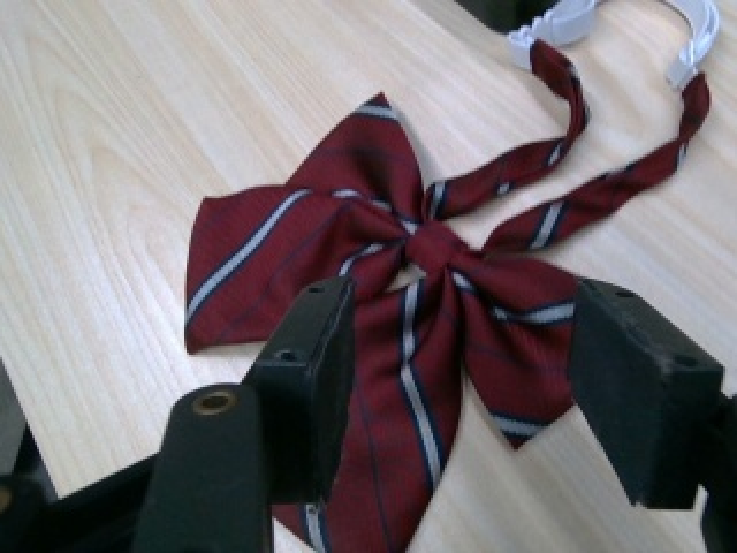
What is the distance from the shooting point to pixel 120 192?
8.52 inches

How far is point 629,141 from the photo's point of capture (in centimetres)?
17.5

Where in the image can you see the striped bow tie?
[411, 312]

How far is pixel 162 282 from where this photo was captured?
0.198m

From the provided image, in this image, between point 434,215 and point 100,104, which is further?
point 100,104

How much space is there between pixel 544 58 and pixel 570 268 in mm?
80

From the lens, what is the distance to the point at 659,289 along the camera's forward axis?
0.156 meters

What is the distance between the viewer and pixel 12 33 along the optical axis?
262 millimetres

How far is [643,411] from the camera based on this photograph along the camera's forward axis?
7.1cm

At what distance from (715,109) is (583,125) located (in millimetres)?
48

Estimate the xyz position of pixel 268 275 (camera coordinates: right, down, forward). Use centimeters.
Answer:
(-3.4, 0.0, 17.5)

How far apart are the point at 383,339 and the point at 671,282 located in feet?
0.317

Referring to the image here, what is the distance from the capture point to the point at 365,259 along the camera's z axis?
170 millimetres

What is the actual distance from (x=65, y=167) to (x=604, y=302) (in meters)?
0.228

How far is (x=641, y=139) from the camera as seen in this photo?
174 mm

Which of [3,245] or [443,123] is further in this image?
[3,245]

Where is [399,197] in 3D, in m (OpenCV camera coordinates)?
(0.011, -0.027, 0.170)

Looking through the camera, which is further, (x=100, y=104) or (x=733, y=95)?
(x=100, y=104)
